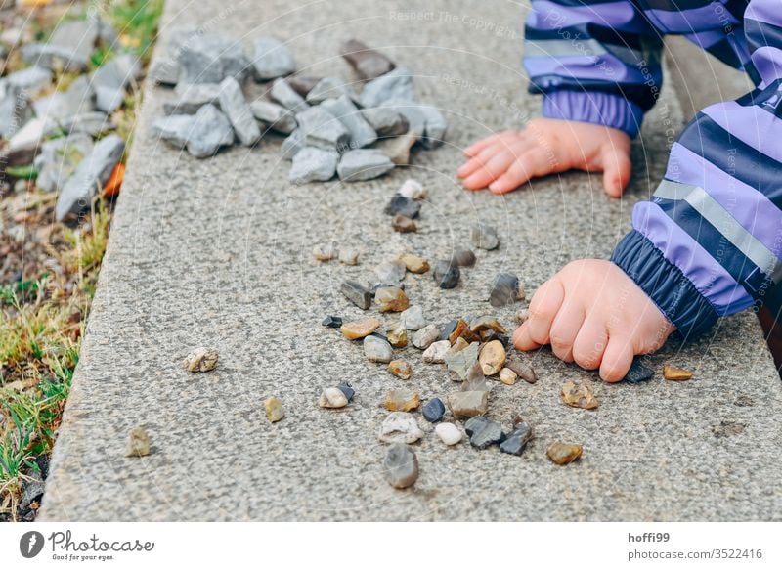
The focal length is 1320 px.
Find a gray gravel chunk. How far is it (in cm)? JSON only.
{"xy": [238, 111], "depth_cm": 97.6}
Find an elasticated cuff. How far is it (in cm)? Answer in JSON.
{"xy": [665, 285], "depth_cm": 78.6}
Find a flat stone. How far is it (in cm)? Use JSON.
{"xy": [89, 176], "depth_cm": 97.8}
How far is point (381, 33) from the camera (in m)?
1.097
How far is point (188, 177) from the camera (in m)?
0.934
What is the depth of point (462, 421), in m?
0.754
